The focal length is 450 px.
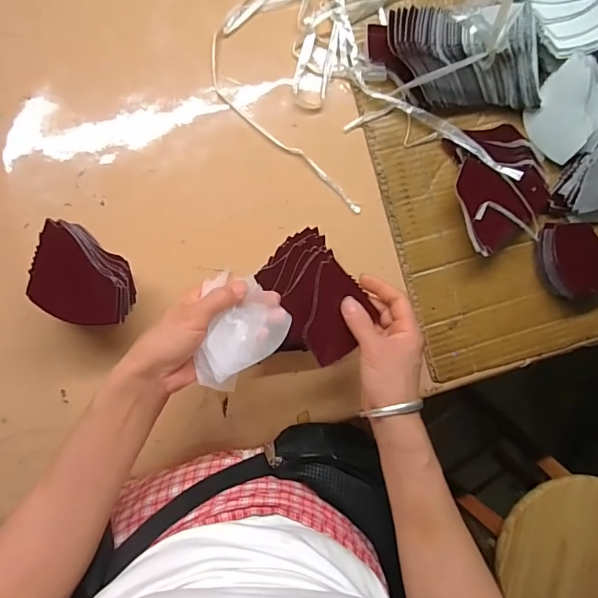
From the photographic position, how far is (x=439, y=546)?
36.7 centimetres

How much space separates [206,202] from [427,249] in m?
0.262

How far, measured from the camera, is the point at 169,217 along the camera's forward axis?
0.505 metres

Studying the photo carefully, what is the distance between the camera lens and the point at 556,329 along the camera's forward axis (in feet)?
1.772

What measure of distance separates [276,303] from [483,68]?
0.353 metres

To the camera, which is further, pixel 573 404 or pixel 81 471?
pixel 573 404

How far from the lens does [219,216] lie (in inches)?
20.13

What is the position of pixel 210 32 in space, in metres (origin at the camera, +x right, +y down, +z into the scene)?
(-0.099, -0.299, 0.503)

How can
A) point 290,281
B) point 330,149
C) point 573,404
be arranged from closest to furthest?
1. point 290,281
2. point 330,149
3. point 573,404

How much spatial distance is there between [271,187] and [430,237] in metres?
0.196

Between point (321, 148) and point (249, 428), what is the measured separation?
335 millimetres

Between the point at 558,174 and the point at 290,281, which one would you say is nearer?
the point at 290,281

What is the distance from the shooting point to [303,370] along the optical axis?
51.4 cm

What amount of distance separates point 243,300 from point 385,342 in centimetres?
13.2

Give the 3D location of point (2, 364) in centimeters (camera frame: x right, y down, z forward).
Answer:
(-31.9, 7.1, 48.4)

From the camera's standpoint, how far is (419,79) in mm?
492

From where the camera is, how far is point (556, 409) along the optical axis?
127.7 centimetres

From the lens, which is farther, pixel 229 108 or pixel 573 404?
pixel 573 404

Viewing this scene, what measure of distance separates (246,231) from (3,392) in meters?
0.316

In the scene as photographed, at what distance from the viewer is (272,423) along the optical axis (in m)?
0.514

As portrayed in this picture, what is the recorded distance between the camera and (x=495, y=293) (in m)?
0.536

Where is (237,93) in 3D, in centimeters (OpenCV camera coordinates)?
(-7.0, -23.4, 51.1)

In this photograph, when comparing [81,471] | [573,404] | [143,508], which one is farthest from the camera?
[573,404]
